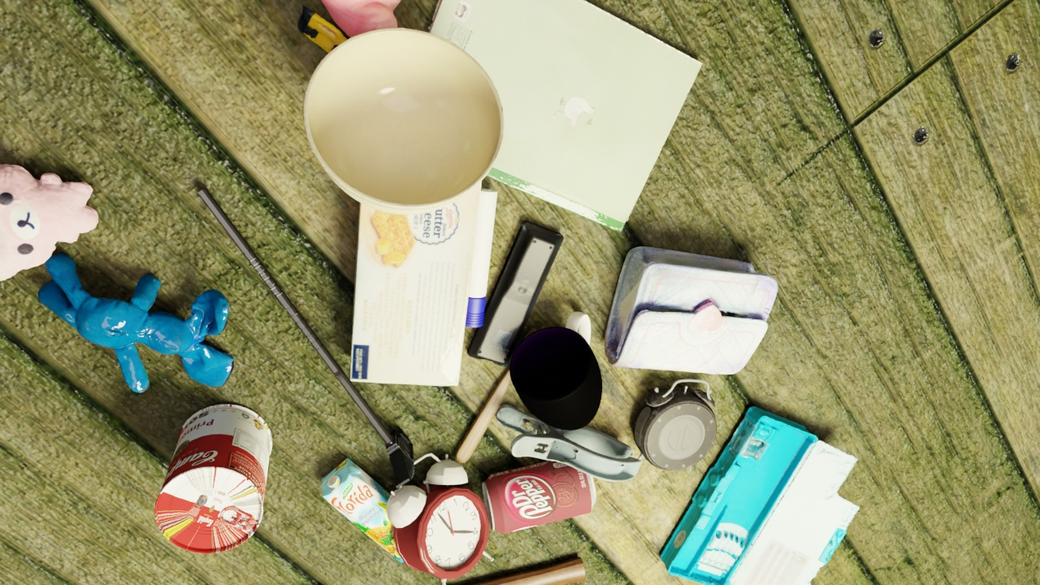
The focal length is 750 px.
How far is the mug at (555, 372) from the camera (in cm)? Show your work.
Edge pixels: (557, 326), (557, 428)
True size ≈ 10.4 cm
Size in pixels = 428 − 326 = 102 px
Distance from the camera = focal length × true size / size in pixels = 750 × 10.4 / 102 = 76.5 cm
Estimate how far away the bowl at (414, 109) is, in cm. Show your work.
Edge pixels: (303, 117), (502, 117)
True size ≈ 15.9 cm
Size in pixels = 502 − 303 = 199 px
Distance from the camera = focal length × true size / size in pixels = 750 × 15.9 / 199 = 59.9 cm
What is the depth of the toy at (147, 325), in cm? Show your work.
Edge pixels: (39, 289), (221, 333)
True size ≈ 16.2 cm
Size in pixels = √((221 − 39)² + (333 − 289)²) = 187 px
Distance from the camera = focal length × true size / size in pixels = 750 × 16.2 / 187 = 65.0 cm
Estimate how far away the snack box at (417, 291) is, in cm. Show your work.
Edge pixels: (470, 189), (457, 385)
True size ≈ 18.2 cm
Size in pixels = √((470 − 457)² + (385 − 189)²) = 196 px
Distance from the camera = focal length × true size / size in pixels = 750 × 18.2 / 196 = 69.6 cm
